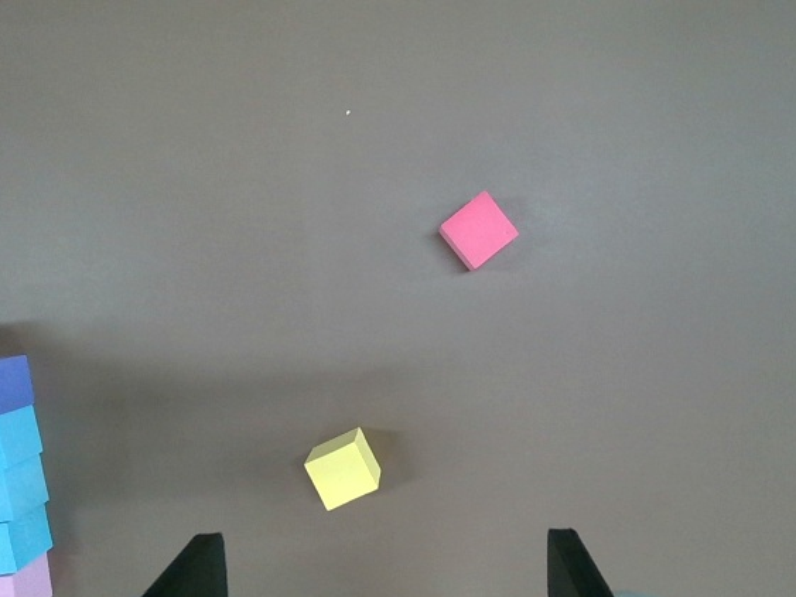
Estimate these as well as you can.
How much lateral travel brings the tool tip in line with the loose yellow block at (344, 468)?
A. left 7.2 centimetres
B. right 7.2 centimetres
A

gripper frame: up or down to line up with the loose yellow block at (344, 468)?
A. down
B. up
A

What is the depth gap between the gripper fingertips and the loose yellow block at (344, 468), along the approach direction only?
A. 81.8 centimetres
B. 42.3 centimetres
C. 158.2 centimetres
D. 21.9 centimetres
B

